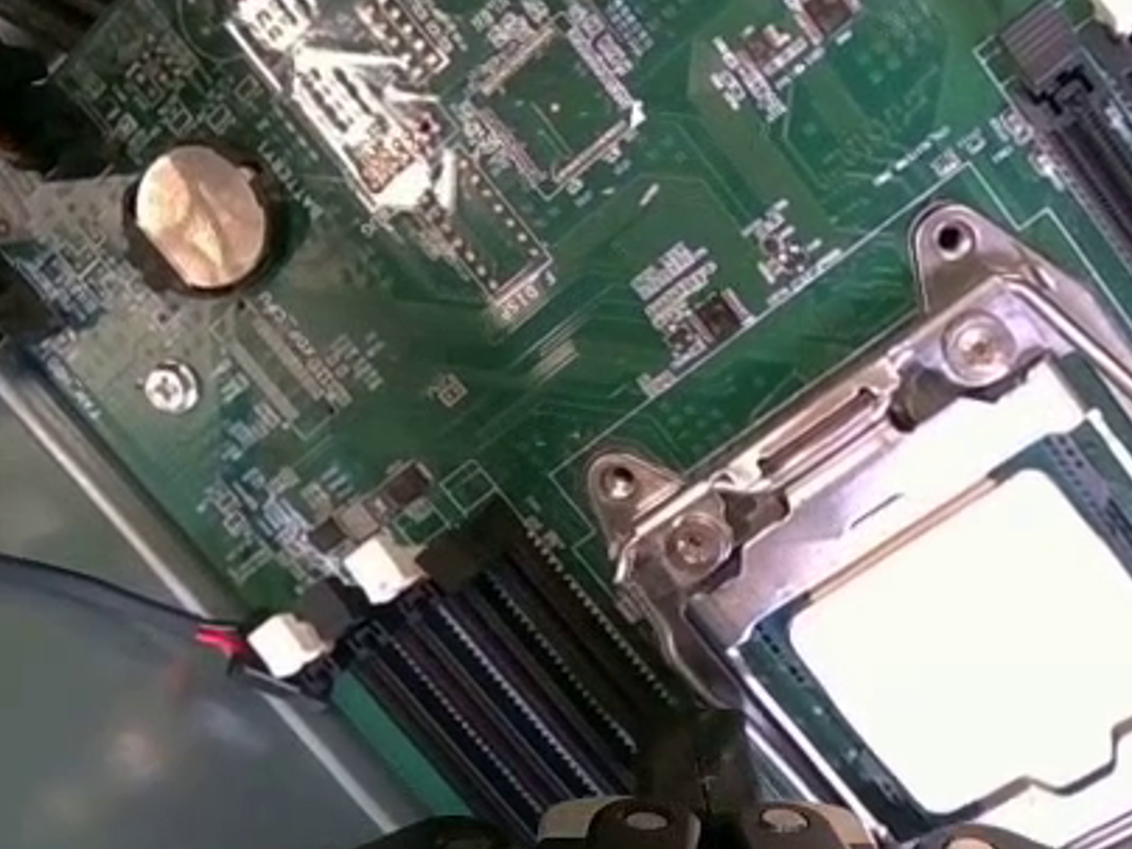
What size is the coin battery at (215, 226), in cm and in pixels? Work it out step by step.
Real size ≈ 2.1 cm
Opposite edges: (161, 157), (253, 273)
Apparent size = √((253 − 161)² + (273 − 157)²) = 148 px
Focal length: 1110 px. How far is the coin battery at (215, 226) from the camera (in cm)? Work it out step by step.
Distance from the camera = focal length × real size ÷ apparent size = 1110 × 2.1 ÷ 148 = 15.8 cm
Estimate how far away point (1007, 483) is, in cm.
14.5
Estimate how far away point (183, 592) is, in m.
0.174
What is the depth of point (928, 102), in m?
0.140
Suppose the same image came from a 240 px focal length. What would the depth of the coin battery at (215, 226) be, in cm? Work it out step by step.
Distance from the camera = focal length × real size ÷ apparent size = 240 × 2.1 ÷ 148 = 3.4 cm
